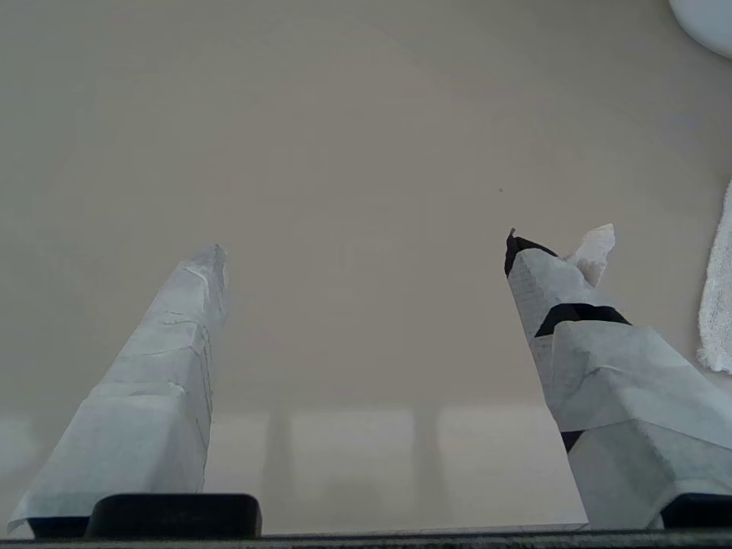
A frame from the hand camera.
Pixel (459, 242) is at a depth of 22.5 cm.
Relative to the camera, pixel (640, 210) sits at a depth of 23.0 cm.
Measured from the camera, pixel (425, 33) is 27.5 cm away.
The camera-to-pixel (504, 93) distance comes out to 25.7 cm.
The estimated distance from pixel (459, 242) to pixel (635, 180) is 9.0 cm.
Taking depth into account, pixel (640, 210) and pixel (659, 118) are 5.7 cm apart.
